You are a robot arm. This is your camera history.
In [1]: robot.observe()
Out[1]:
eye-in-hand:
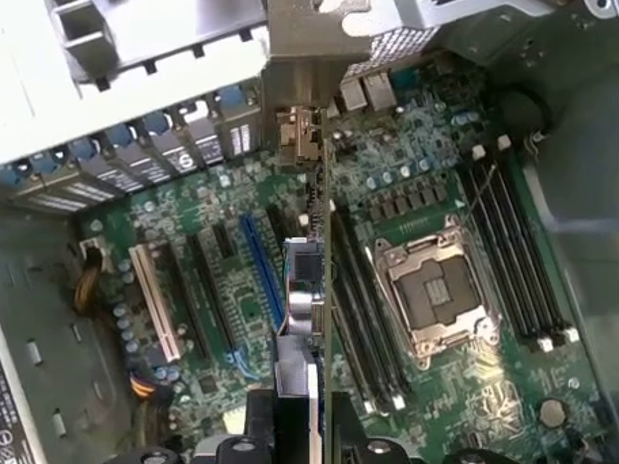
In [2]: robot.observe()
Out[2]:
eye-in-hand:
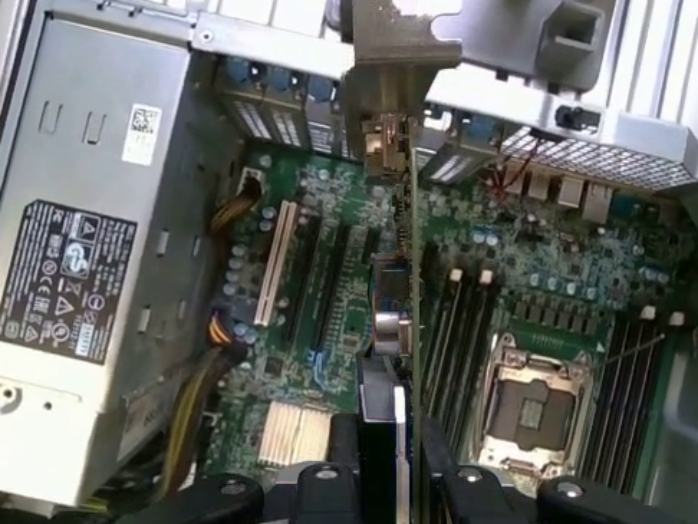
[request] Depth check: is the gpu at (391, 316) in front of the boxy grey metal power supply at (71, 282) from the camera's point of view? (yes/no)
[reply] yes
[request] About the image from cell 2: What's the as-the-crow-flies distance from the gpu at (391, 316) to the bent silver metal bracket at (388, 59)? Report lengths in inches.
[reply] 2.7
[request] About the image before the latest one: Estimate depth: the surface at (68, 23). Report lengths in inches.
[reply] 14.5
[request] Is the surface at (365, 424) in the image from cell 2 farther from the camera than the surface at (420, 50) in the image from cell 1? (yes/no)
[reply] no
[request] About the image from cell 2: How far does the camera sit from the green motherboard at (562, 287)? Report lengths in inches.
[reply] 15.6
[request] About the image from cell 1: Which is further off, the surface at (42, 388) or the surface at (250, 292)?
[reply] surface at (250, 292)
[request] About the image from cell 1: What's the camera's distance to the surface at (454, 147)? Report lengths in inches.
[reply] 16.1
